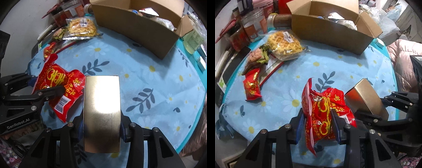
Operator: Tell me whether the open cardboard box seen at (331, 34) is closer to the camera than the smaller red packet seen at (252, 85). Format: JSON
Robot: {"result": false}
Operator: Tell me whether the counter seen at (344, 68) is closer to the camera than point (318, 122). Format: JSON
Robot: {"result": false}
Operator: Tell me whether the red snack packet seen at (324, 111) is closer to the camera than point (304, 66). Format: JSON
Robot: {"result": true}
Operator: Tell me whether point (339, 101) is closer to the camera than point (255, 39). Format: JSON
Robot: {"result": true}
